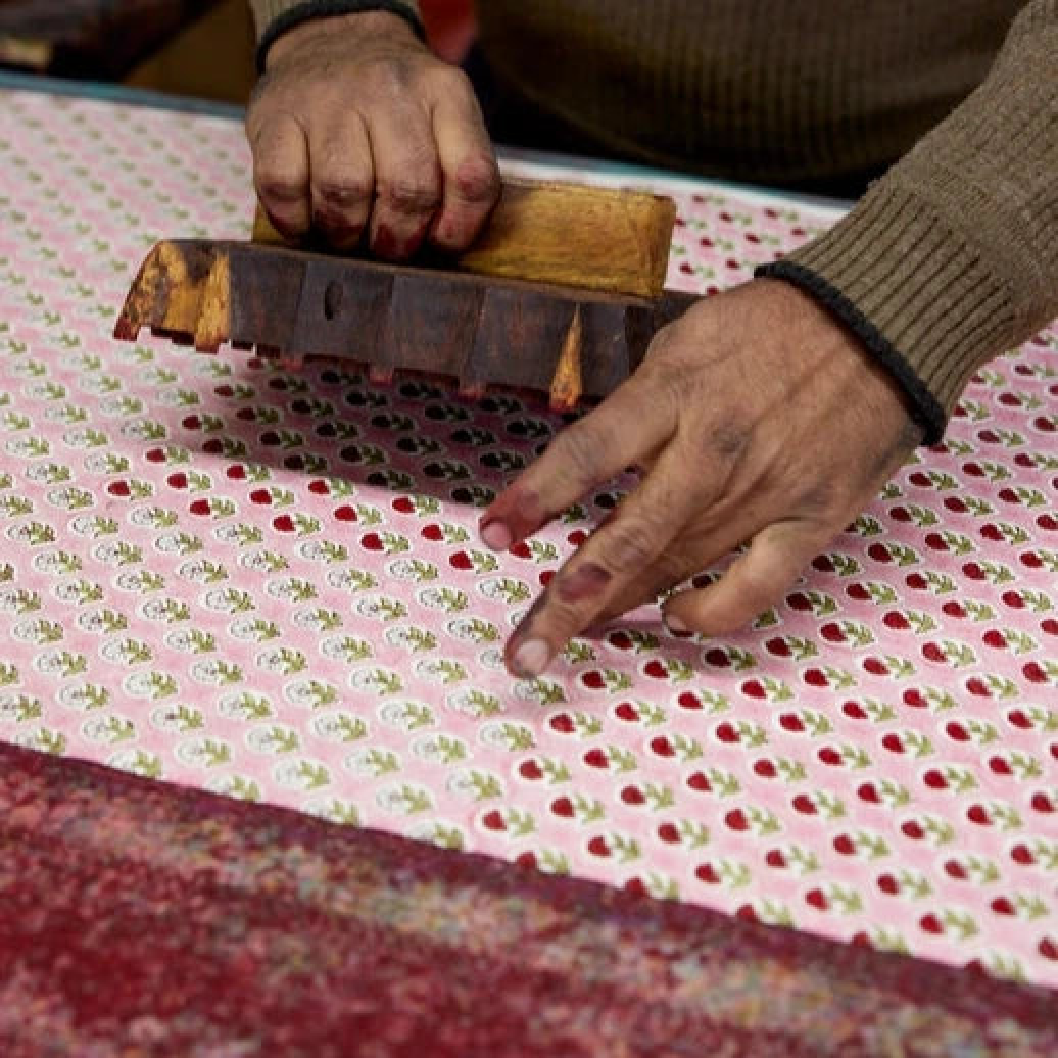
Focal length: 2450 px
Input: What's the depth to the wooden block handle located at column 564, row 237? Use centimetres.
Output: Approximately 95.5 cm.
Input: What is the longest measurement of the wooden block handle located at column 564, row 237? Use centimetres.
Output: Approximately 16.2 cm.
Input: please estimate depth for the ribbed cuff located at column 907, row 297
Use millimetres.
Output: Roughly 884 mm from the viewpoint.
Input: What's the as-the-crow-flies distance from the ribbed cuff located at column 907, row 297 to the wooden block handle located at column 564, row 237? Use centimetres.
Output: 14.5 cm
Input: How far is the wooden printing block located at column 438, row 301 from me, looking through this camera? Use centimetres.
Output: 90.3 cm.
